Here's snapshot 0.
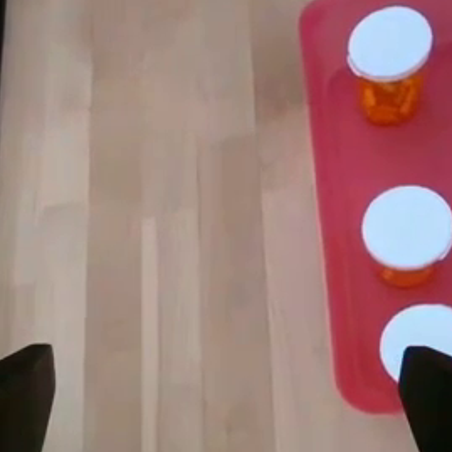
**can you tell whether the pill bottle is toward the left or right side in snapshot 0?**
Right

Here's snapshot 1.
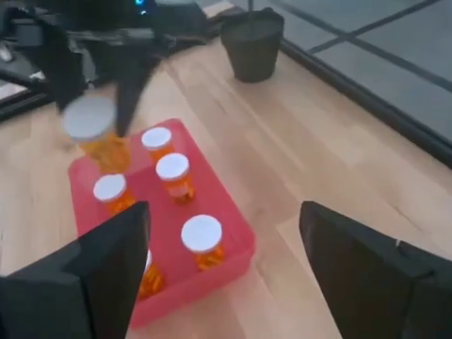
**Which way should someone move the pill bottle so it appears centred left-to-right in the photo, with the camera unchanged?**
Right

